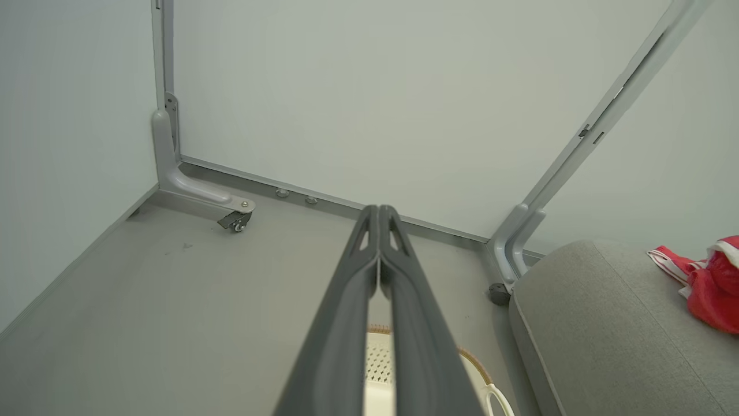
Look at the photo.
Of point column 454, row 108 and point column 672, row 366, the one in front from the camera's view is point column 672, row 366.
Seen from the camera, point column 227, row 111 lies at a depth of 25.8in.
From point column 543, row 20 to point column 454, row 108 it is 9.3in.
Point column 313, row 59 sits 23.3in from the camera.
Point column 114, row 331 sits 17.6in from the camera.
